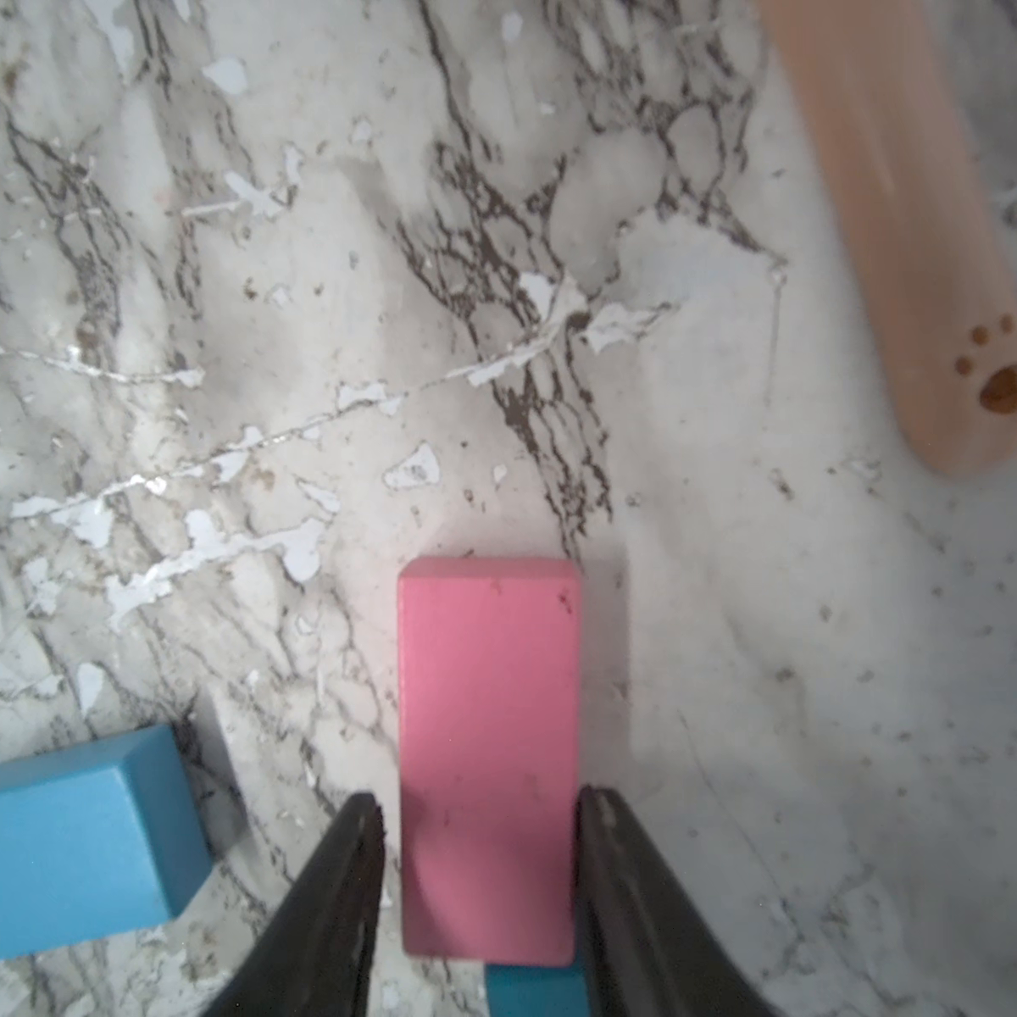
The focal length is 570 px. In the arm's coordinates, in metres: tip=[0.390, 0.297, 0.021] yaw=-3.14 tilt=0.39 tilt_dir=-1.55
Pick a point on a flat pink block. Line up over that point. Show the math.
Flat pink block: pixel (487, 696)
Going straight down, the gripper lands at: (470, 830)
Offset right in the picture: about 0.002 m
Offset up in the picture: about 0.023 m
Picture right, in the arm's axes = (cos(yaw), sin(yaw)) = (cos(-3.14), sin(-3.14)) = (-1.000, -0.002)
Picture up, in the arm's axes = (-sin(yaw), cos(yaw)) = (0.002, -1.000)
Move = offset right * picture right + offset up * picture up = 0.002 * (-1.000, -0.002) + 0.023 * (0.002, -1.000) = (-0.002, -0.023) m
Goal = tip + move = (0.390, 0.297) + (-0.002, -0.023) = (0.388, 0.274) m
Distance to move = sqrt((-0.002)^2 + (-0.023)^2) = 0.023 m
Lined up before moving (within 0.02 m)? 0.023 >= 0.02, so no
